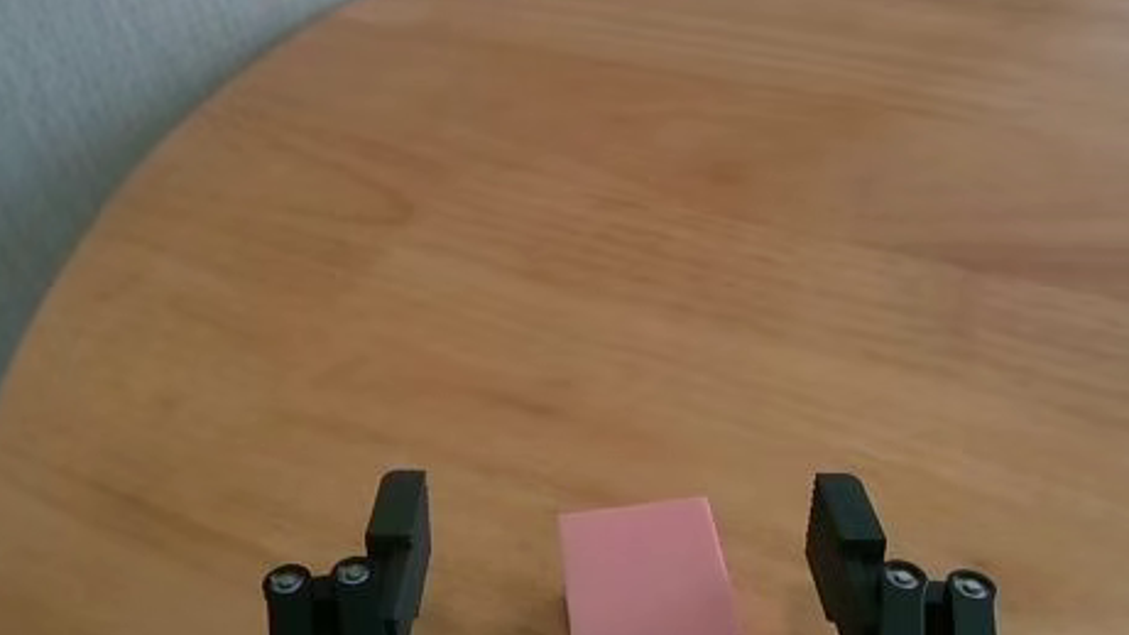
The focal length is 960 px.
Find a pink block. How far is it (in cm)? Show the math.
Pixel: (650, 596)
Opposite edges: (570, 608), (730, 589)
Size in pixels = √((730 − 570)² + (608 − 589)²) = 161 px
Actual size ≈ 2.9 cm
Depth = focal length × actual size ÷ size in pixels = 960 × 2.9 ÷ 161 = 17.3 cm
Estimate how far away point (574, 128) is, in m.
0.341
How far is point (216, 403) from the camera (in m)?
0.257
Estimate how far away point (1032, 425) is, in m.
0.235
